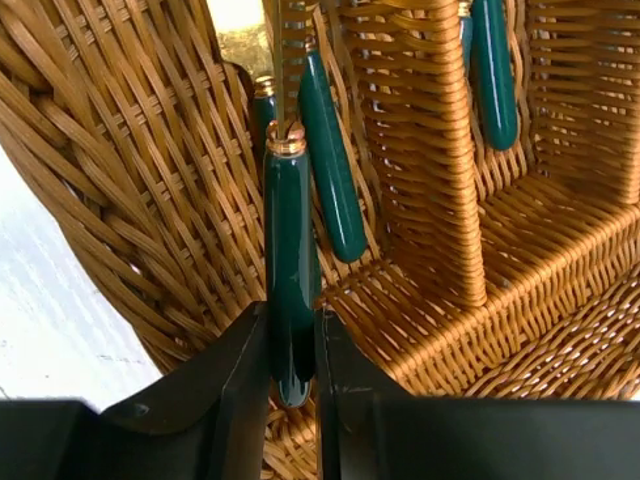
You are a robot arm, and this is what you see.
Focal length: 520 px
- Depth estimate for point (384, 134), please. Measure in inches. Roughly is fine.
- roughly 7 inches
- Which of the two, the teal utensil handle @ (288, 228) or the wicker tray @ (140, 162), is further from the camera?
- the wicker tray
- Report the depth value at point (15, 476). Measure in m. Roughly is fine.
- roughly 0.03 meters
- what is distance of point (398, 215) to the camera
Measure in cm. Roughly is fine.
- roughly 20 centimeters
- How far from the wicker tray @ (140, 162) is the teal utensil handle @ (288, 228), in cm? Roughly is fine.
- roughly 6 centimeters
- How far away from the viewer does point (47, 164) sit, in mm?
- roughly 101 millimeters
